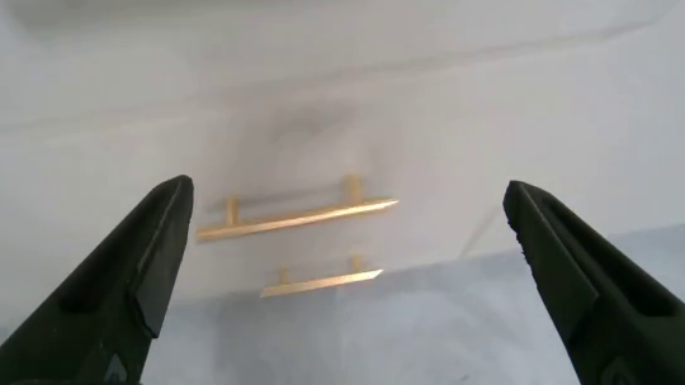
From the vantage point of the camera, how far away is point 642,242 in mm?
778

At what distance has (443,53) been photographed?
0.256 metres

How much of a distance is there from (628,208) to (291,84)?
0.605 metres

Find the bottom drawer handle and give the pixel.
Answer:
[322, 283]

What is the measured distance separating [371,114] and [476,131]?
0.329ft

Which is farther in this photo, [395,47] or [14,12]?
[395,47]

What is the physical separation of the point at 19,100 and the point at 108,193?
10.7 cm

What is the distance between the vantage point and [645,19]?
267 millimetres

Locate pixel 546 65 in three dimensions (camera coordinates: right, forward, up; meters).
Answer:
(0.137, 0.286, 0.086)

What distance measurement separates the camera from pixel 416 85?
0.276 metres

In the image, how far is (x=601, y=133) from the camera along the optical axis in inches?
15.47

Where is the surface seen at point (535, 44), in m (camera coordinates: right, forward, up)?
(0.121, 0.266, 0.093)

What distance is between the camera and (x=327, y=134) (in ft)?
0.992

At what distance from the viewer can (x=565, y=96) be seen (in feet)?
1.065

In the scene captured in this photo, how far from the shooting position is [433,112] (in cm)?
30.5

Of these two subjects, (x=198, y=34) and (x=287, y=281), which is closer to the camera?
(x=198, y=34)

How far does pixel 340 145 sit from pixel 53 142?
0.191 meters

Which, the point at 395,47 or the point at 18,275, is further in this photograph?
the point at 18,275
